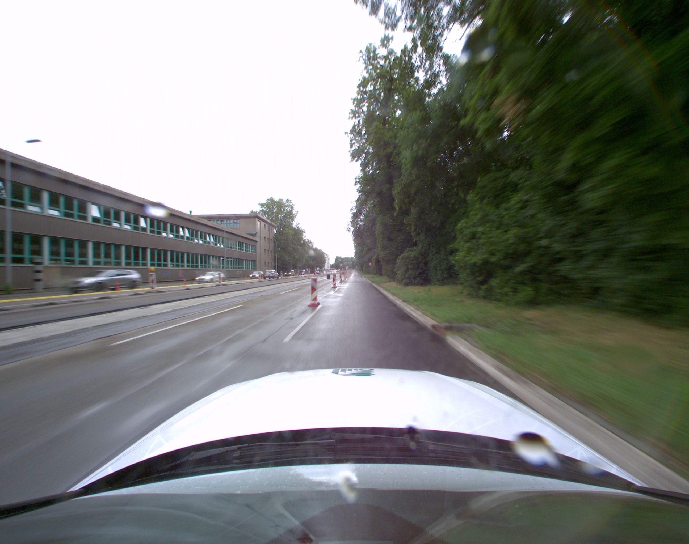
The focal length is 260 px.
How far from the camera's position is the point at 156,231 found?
34658 mm

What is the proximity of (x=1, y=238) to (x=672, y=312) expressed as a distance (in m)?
35.1

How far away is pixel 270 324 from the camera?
701cm

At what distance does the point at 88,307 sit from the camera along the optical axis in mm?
9360

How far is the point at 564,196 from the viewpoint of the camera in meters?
6.88

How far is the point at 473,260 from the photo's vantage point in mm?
9606

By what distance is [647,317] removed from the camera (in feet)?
16.5

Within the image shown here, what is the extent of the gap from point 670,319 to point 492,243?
4.44 meters

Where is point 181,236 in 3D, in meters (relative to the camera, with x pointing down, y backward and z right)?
(-5.24, -39.72, -25.83)

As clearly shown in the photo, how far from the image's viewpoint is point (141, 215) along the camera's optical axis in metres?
32.0

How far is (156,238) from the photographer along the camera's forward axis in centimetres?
3438

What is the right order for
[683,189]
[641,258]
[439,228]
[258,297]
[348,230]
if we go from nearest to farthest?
[683,189]
[641,258]
[258,297]
[439,228]
[348,230]

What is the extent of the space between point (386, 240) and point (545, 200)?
709 inches

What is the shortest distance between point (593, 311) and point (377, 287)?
56.3 feet

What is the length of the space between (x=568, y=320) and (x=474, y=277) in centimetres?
570

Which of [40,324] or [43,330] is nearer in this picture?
[43,330]

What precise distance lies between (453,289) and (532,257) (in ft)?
15.7

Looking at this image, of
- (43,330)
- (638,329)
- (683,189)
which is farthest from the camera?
(43,330)

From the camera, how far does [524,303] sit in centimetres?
780

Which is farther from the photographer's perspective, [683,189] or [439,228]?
[439,228]

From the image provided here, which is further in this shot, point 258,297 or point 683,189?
point 258,297

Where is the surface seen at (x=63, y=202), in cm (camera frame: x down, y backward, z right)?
(-619, -2361, -2614)

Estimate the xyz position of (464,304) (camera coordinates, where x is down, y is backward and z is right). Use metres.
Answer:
(1.14, -8.67, 3.86)
